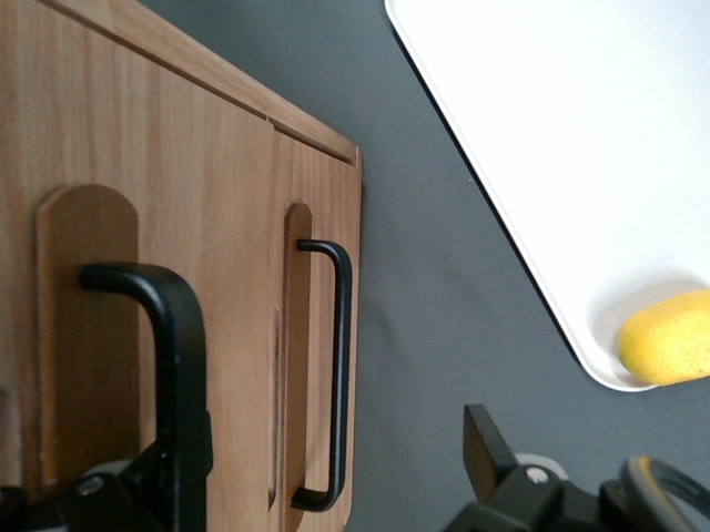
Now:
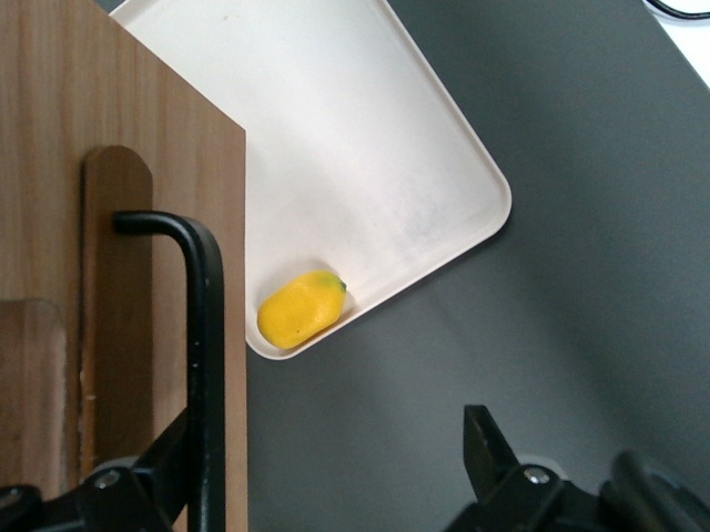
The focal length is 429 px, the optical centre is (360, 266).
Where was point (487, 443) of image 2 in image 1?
on the gripper
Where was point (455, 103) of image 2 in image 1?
out of view
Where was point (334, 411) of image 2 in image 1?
[684, 456]
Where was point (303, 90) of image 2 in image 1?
[692, 45]
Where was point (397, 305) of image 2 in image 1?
out of view
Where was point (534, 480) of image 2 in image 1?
on the gripper
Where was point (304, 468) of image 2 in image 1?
hidden
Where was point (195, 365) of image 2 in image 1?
moved
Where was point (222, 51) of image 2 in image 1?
out of view
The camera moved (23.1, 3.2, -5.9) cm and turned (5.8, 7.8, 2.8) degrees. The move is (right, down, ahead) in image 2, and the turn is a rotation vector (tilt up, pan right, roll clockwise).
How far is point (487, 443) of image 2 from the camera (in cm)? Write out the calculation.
In image 1: it moves with the camera, so can't triangulate
Estimated depth: about 11.2 cm
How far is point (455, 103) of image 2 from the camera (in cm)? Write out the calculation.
In image 1: out of view, so can't triangulate
Estimated depth: about 36.1 cm
